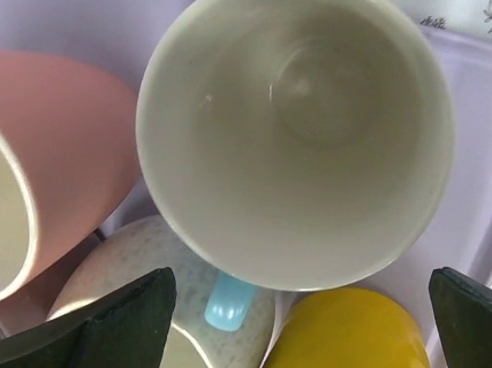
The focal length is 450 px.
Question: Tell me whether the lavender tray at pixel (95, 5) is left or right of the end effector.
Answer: Left.

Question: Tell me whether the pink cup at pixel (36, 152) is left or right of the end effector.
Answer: Left.

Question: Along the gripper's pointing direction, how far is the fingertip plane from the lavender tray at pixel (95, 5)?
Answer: Roughly 129 millimeters.

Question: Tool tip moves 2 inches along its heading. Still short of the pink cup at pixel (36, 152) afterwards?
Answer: No.

